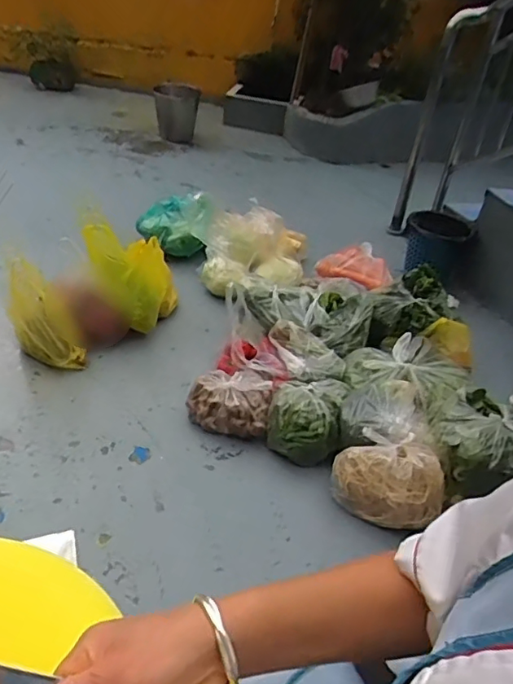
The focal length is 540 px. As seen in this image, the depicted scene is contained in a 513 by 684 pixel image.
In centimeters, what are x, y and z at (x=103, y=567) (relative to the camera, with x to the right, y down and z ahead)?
(-35.0, 51.4, 123.8)

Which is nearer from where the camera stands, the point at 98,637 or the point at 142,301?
the point at 98,637

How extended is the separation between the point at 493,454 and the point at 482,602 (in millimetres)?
1124

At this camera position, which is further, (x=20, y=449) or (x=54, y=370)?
(x=54, y=370)

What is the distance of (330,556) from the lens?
130.7 cm

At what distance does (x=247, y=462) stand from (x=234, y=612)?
3.866 ft

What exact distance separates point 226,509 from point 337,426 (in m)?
0.363

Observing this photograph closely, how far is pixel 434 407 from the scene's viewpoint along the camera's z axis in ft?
5.167

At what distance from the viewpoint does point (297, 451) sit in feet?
4.944

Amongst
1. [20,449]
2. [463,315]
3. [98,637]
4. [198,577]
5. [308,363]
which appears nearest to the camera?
[98,637]

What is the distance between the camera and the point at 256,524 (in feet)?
4.460

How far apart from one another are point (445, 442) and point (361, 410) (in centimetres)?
22.5

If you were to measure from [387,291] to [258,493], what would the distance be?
2.810ft

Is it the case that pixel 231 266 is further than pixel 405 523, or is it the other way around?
pixel 231 266

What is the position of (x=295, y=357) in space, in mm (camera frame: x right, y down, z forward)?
(128, 51, 1757)

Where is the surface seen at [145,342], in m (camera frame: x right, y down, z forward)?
(-0.393, 0.001, 1.917)

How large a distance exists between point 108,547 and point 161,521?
137 millimetres

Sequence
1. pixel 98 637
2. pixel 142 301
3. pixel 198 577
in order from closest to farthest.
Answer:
pixel 98 637 < pixel 198 577 < pixel 142 301

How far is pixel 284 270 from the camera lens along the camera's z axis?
2124 mm

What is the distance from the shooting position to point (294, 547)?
131.9 centimetres

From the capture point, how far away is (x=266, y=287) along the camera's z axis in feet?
6.244

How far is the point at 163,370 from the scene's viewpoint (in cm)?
179.9

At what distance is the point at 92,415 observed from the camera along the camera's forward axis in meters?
1.588
